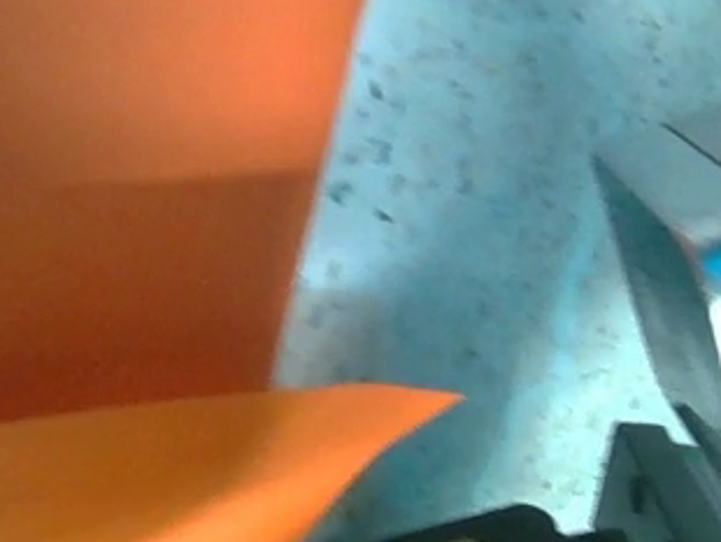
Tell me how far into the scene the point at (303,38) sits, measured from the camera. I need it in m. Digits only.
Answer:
0.110
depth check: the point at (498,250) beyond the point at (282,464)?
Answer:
Yes.
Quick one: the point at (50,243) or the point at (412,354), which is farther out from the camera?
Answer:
point at (412,354)
